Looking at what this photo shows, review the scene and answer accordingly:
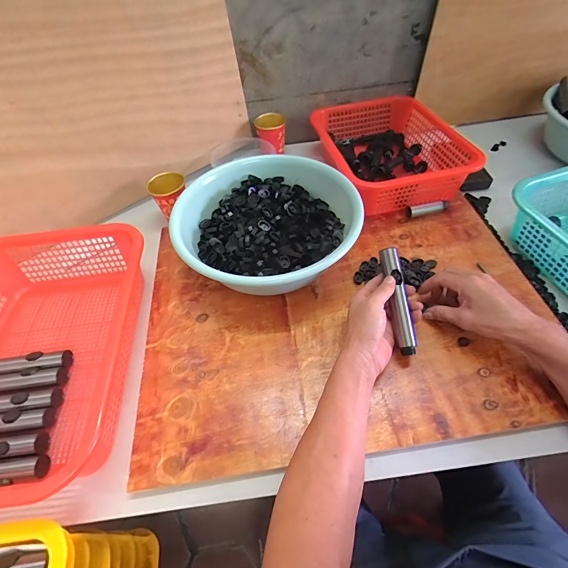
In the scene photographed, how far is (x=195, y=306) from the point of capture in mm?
535

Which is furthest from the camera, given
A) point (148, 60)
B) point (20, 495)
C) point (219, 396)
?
point (148, 60)

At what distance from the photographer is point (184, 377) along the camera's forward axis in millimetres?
462

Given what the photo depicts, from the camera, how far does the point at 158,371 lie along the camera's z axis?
470 mm

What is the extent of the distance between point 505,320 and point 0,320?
30.15 inches

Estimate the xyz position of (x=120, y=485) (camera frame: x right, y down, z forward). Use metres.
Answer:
(-0.198, 0.245, 0.399)

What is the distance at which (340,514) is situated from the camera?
32.2cm

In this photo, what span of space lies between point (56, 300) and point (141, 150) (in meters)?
0.328

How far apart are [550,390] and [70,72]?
2.763ft

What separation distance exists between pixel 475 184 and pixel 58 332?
2.701 ft

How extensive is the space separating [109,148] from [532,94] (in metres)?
0.982

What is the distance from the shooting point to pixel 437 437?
40.0 centimetres

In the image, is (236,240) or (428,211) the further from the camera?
(428,211)

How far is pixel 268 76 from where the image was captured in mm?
708

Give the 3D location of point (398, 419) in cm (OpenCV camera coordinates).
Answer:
(14.3, 17.1, 41.3)

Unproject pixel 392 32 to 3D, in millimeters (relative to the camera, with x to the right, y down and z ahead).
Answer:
(219, -508, 664)

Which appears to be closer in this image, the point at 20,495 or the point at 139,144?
the point at 20,495

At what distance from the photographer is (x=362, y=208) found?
20.07 inches

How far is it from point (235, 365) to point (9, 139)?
0.508m

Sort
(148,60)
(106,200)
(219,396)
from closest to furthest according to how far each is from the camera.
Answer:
(219,396) → (148,60) → (106,200)

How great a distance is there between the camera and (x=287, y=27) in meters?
0.645

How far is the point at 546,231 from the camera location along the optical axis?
49.7cm
